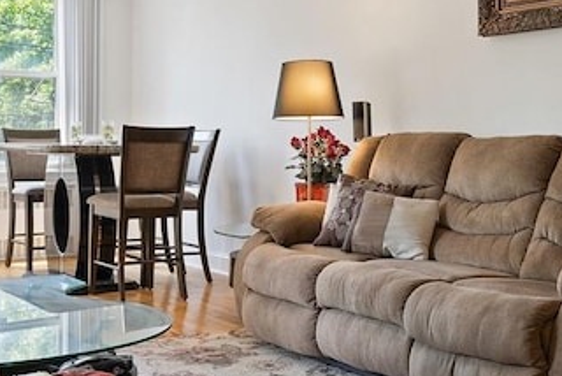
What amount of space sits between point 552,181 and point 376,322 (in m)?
0.93

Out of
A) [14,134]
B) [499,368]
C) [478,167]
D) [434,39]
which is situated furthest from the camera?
[14,134]

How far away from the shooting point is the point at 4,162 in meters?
7.34

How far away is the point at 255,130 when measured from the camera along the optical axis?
6.13 meters

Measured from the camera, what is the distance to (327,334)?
369 centimetres

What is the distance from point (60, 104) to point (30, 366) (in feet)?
17.5

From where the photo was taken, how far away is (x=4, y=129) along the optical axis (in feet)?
23.0

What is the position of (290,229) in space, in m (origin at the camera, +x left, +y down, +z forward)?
(-0.05, 0.20, 4.29)

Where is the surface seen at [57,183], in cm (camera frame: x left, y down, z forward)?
(150, -3, 596)

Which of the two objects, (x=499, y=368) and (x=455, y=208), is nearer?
(x=499, y=368)

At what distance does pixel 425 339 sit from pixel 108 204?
286cm

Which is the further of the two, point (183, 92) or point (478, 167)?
point (183, 92)

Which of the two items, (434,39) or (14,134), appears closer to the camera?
(434,39)

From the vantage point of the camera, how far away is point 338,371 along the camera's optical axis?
12.4ft

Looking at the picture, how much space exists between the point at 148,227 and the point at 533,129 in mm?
2623

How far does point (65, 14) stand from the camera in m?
7.46

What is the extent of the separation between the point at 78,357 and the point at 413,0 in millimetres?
2972

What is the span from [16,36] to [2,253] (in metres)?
1.82

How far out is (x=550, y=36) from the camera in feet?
13.0

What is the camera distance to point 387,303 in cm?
332

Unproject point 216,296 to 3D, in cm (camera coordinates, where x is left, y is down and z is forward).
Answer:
(40, 67, 553)

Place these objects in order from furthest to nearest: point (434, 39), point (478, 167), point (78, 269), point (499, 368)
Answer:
1. point (78, 269)
2. point (434, 39)
3. point (478, 167)
4. point (499, 368)

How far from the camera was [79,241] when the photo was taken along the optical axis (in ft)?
19.0
